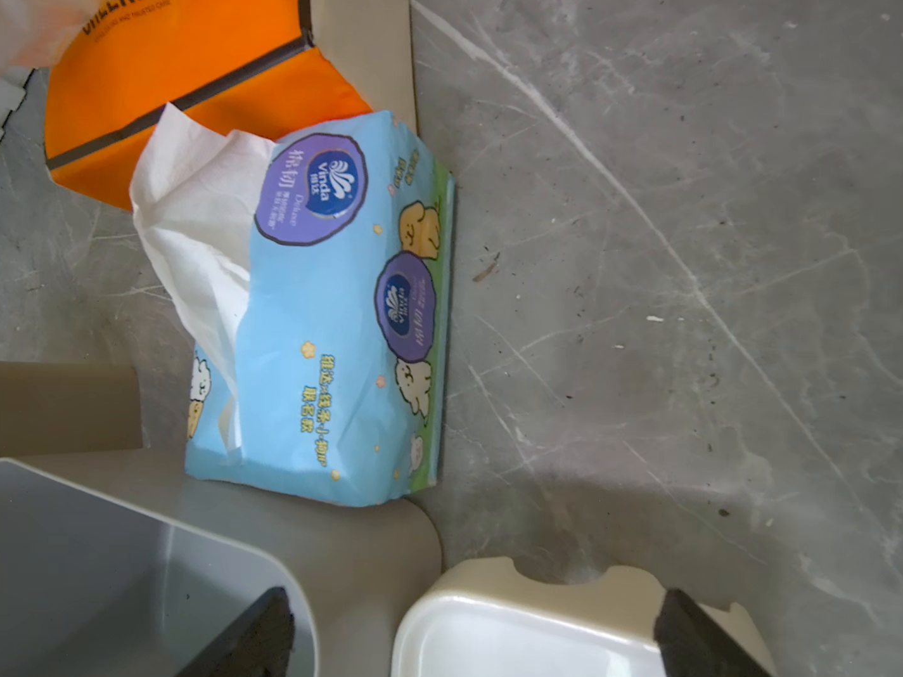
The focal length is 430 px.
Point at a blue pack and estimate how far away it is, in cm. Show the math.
Location: (346, 321)
Endpoints: (309, 497), (338, 121)
Size in the image = sqrt((338 - 309)^2 + (497 - 121)^2) = 377 px
Actual size ≈ 13.4 cm
Depth = focal length * actual size / size in the image = 430 * 13.4 / 377 = 15.3 cm
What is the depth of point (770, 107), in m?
0.17
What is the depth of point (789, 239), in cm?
16.2
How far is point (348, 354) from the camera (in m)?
0.15
